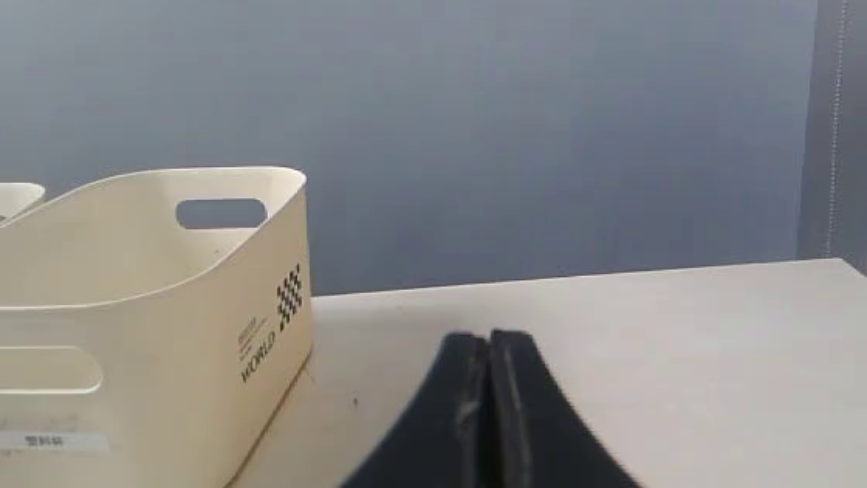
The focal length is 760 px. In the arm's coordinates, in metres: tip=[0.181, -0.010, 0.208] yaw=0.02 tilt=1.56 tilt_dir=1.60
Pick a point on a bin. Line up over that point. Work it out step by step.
Bin: at (141, 340)
Where the gripper would land: below the image
Gap right in the image ≈ -0.184 m
Gap up in the image ≈ 0.235 m
Image right, in the arm's axes = (cos(yaw), sin(yaw)) = (cos(0.02), sin(0.02)) = (1.000, 0.020)
Image up, in the arm's axes = (-sin(yaw), cos(yaw)) = (-0.020, 1.000)
Move = gap right × image right + gap up × image up = -0.184 × (1.000, 0.020) + 0.235 × (-0.020, 1.000) = (-0.189, 0.231) m
Target = tip + move = (0.181, -0.010) + (-0.189, 0.231) = (-0.008, 0.221) m
Length of the move = √((-0.189)² + 0.231²) = 0.298 m
Lined up to begin with (within 0.02 m)? 0.298 ≥ 0.02, so no
